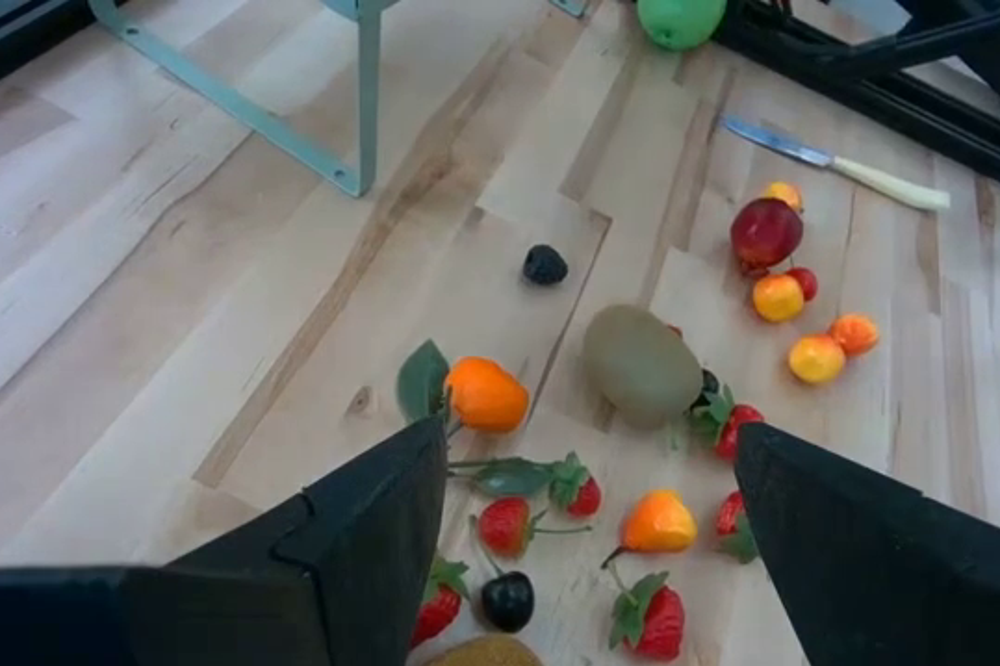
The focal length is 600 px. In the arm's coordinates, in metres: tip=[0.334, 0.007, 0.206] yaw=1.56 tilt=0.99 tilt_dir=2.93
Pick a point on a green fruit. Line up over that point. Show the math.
Green fruit: at (642, 370)
Spot straight below the gripper: (441, 620)
Error right in the image ~ 0.091 m
Error up in the image ~ 0.122 m
Image right, in the arm's axes = (cos(yaw), sin(yaw)) = (cos(1.56), sin(1.56)) = (0.011, 1.000)
Image up, in the arm's axes = (-sin(yaw), cos(yaw)) = (-1.000, 0.011)
Move = error right * image right + error up * image up = 0.091 * (0.011, 1.000) + 0.122 * (-1.000, 0.011) = (-0.121, 0.092) m
Target = tip + move = (0.334, 0.007) + (-0.121, 0.092) = (0.213, 0.099) m
Distance to move = sqrt((-0.121)**2 + 0.092**2) = 0.152 m
Lined up before the move (within 0.02 m)? 0.152 >= 0.02, so no
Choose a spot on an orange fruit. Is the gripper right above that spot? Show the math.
Orange fruit: at (490, 397)
Spot straight below the gripper: (441, 620)
Error right in the image ~ 0.011 m
Error up in the image ~ 0.095 m
Image right, in the arm's axes = (cos(yaw), sin(yaw)) = (cos(1.56), sin(1.56)) = (0.011, 1.000)
Image up, in the arm's axes = (-sin(yaw), cos(yaw)) = (-1.000, 0.011)
Move = error right * image right + error up * image up = 0.011 * (0.011, 1.000) + 0.095 * (-1.000, 0.011) = (-0.095, 0.012) m
Target = tip + move = (0.334, 0.007) + (-0.095, 0.012) = (0.239, 0.019) m
Distance to move = sqrt((-0.095)**2 + 0.012**2) = 0.096 m
Lined up (within 0.02 m)? 0.096 >= 0.02, so no
